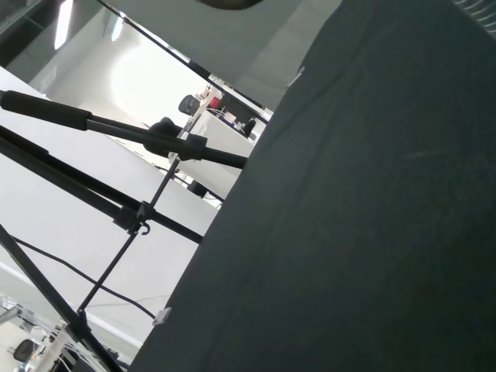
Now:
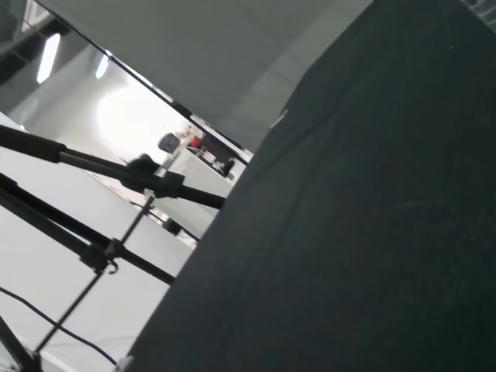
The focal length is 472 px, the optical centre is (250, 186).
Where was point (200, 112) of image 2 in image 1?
[218, 73]
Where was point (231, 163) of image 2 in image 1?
[252, 122]
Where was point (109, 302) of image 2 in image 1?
[142, 261]
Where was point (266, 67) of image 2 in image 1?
[282, 21]
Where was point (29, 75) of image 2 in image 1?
[46, 42]
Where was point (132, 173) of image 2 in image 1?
[155, 137]
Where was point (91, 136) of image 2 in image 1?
[111, 100]
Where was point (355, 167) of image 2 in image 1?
[369, 121]
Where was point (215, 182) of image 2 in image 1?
[237, 142]
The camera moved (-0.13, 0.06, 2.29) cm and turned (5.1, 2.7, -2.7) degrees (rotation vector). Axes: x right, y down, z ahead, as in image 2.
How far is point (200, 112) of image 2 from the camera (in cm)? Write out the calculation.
Same point in image 1: (218, 73)
Lens distortion: small
With the camera's turn undone = (218, 73) rotated by (-5.1, -2.7, 2.7) degrees = (201, 114)
Disparity in y = 114 - 112 = 2 px, too small to triangulate
Depth ≈ 249.0 cm
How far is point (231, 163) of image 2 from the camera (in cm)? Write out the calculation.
Same point in image 1: (252, 122)
Lens distortion: small
With the camera's turn undone = (252, 122) rotated by (-5.1, -2.7, 2.7) degrees = (232, 164)
Disparity in x = 232 - 231 = 1 px, too small to triangulate
Depth ≈ 483.8 cm
